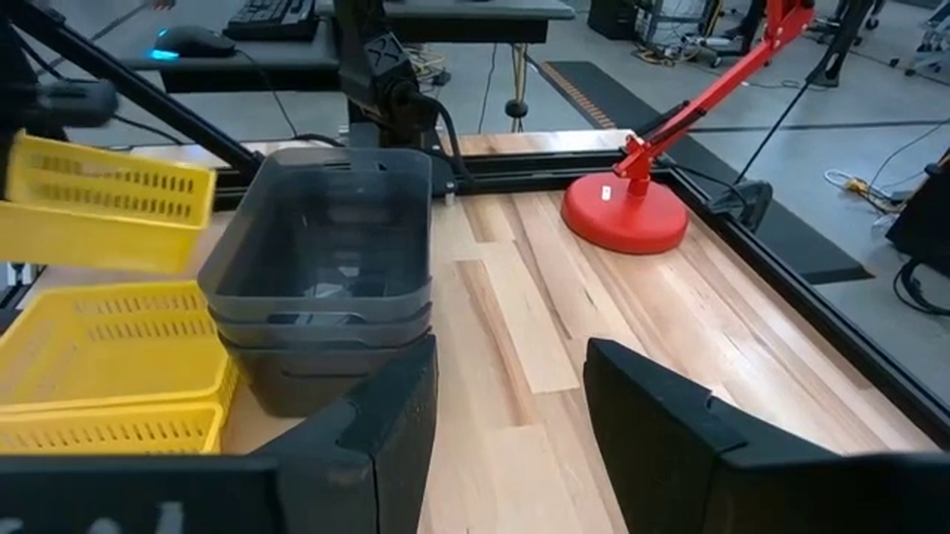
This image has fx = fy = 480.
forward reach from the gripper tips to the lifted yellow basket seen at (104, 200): 28.7 centimetres
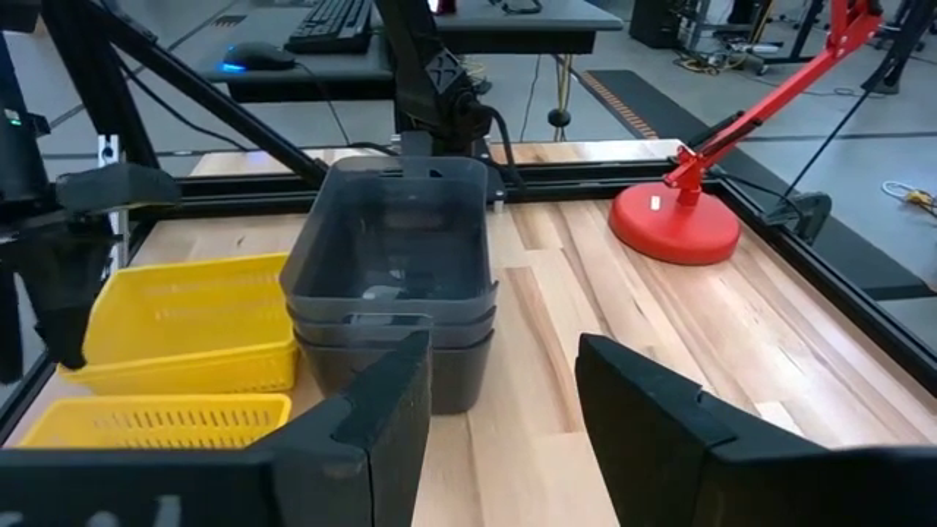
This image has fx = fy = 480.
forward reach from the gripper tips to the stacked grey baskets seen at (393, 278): 35.8 centimetres
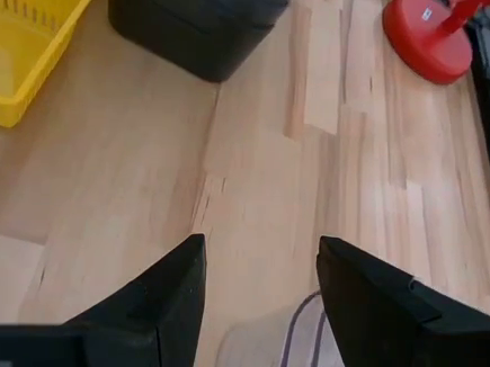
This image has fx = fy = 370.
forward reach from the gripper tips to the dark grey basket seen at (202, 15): 20.7 centimetres
